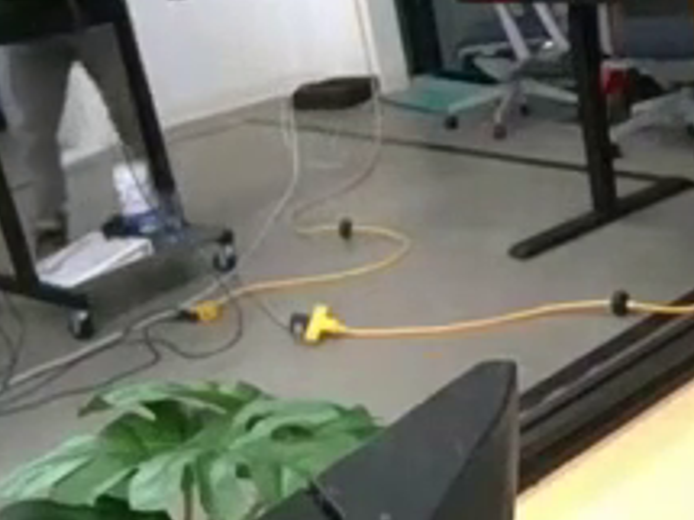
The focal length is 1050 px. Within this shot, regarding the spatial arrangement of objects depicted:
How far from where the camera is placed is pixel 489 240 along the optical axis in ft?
11.056

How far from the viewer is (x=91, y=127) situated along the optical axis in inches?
161.30

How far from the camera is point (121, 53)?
3.499 metres

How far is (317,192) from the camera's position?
14.026 ft

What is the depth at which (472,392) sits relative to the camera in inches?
3.72

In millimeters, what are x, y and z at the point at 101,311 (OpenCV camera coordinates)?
(-720, 154, 3445)

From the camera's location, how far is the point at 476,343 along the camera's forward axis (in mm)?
2672

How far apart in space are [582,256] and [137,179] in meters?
1.519

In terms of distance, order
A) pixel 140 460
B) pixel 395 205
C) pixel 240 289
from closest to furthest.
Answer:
pixel 140 460 < pixel 240 289 < pixel 395 205

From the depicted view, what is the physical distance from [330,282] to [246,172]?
160.2cm

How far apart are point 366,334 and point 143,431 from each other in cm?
253.9

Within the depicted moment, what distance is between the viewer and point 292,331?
9.838 ft

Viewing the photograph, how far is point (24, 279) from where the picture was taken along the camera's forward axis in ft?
11.422

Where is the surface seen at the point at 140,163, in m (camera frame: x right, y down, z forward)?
(-0.666, -0.330, 3.744)

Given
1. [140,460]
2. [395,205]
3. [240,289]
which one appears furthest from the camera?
[395,205]

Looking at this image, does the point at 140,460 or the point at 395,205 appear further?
the point at 395,205

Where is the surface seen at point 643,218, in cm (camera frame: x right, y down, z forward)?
(96.3, -13.5, 329.2)

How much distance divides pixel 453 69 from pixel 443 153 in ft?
3.474

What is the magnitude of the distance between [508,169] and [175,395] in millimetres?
3832

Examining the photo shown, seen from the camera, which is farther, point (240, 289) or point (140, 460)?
point (240, 289)

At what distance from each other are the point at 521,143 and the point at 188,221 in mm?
1397

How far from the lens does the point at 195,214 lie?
4.291m

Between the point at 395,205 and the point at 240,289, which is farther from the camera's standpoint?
the point at 395,205
